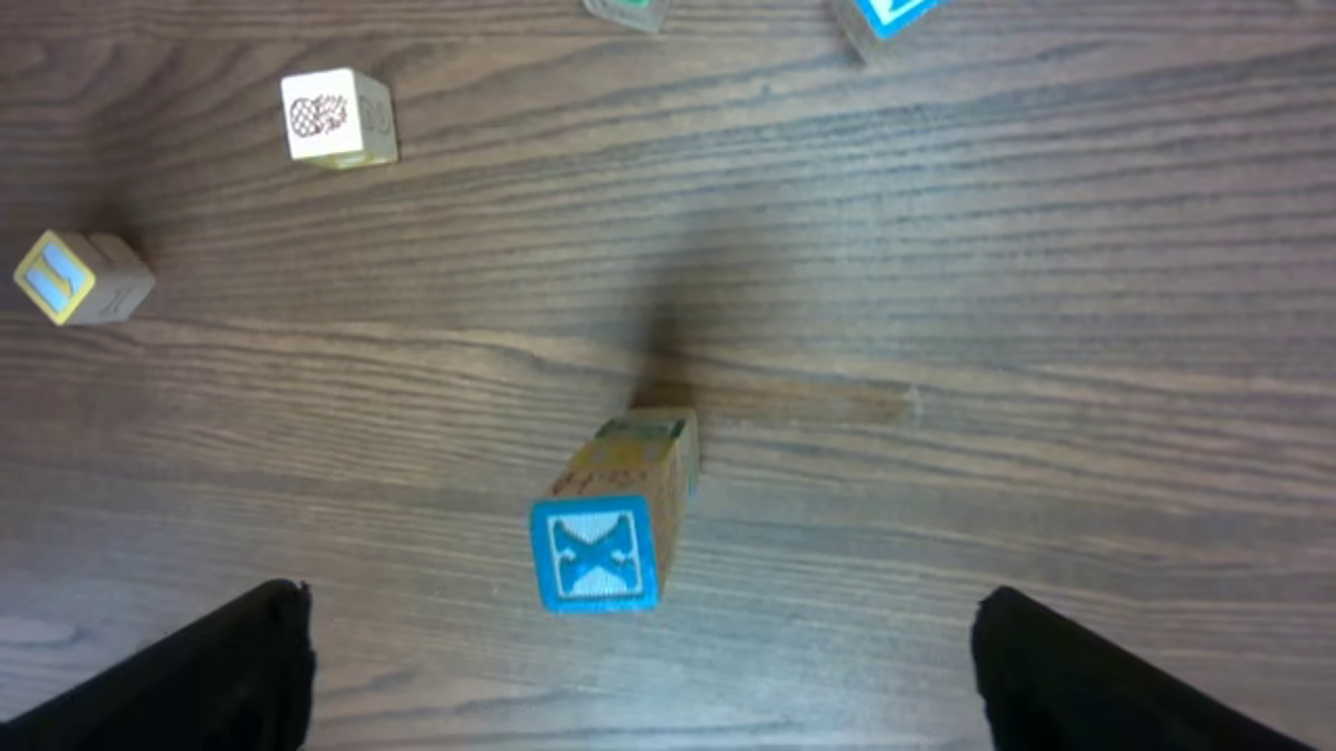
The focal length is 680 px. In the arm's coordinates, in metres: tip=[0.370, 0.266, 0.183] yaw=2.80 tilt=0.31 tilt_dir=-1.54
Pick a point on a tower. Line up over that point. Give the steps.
Tower: at (612, 522)
Spot straight below the gripper: (717, 391)
Error right in the image: about -0.020 m
Error up in the image: about -0.012 m
Image right, in the arm's axes = (cos(yaw), sin(yaw)) = (cos(2.80), sin(2.80)) = (-0.942, 0.335)
Image up, in the arm's axes = (-sin(yaw), cos(yaw)) = (-0.335, -0.942)
Move = error right * image right + error up * image up = -0.020 * (-0.942, 0.335) + (-0.012) * (-0.335, -0.942) = (0.023, 0.005) m
New position = tip + move = (0.370, 0.266) + (0.023, 0.005) = (0.393, 0.271) m
Length of the move = sqrt(0.023^2 + 0.005^2) = 0.024 m
Lined up before the move (within 0.02 m)? 0.024 >= 0.02, so no
